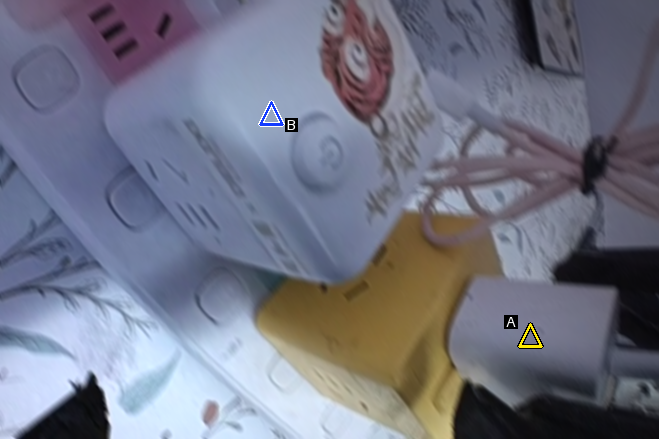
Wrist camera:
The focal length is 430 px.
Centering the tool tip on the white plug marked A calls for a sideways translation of 2.4 in to the right.
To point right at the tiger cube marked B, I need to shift 0.1 in to the left and 2.7 in up.
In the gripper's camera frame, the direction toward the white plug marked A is up.
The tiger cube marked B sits 2.8 in from the camera.
